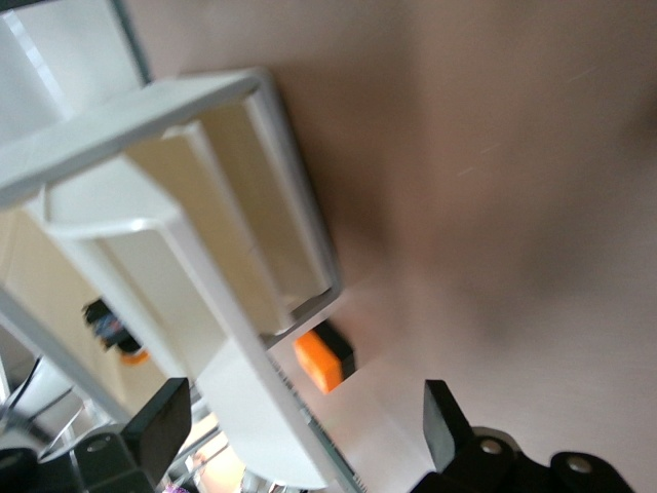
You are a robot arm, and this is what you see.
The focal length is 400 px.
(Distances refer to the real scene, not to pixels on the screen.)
From the point at <434, 336> to the point at <159, 416> it is 29.6 centimetres.
The scene depth at the point at <159, 416> is 12.3 centimetres.
The point at <80, 357> has a depth from the camera of 38.4 centimetres.
The range from the camera to the point at <132, 356> is 44.9 centimetres.
When the point at <605, 204> and the point at <218, 20> are compared by distance to the camera, the closer is the point at <605, 204>.
Looking at the point at <356, 262> and the point at <434, 336>, the one further back is the point at <356, 262>.
